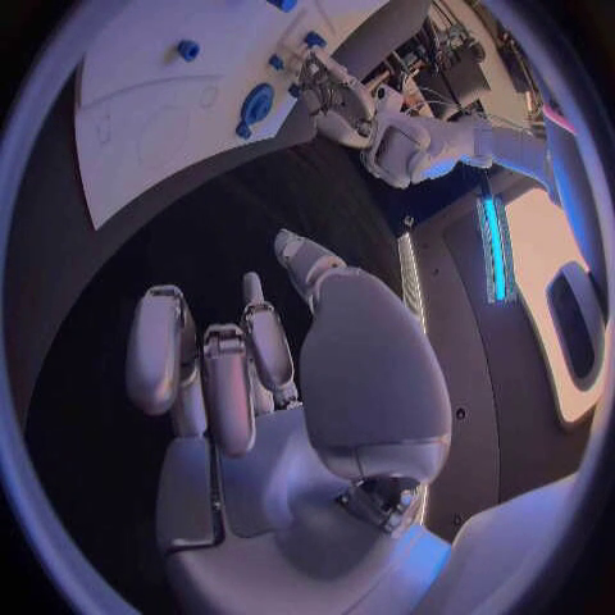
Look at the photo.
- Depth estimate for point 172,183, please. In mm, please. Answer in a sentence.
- The camera is separated from point 172,183 by 186 millimetres.
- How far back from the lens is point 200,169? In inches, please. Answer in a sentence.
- The depth of point 200,169 is 8.9 inches.
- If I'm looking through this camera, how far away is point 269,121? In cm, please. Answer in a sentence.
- From where the picture was taken, point 269,121 is about 26.7 centimetres away.
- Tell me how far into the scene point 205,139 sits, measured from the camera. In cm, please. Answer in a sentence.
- Measured from the camera, point 205,139 is 17.0 centimetres away.
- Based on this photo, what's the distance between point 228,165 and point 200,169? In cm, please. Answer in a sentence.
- Measured in 3D, the distance from point 228,165 to point 200,169 is 8.9 centimetres.
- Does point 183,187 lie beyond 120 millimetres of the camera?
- yes
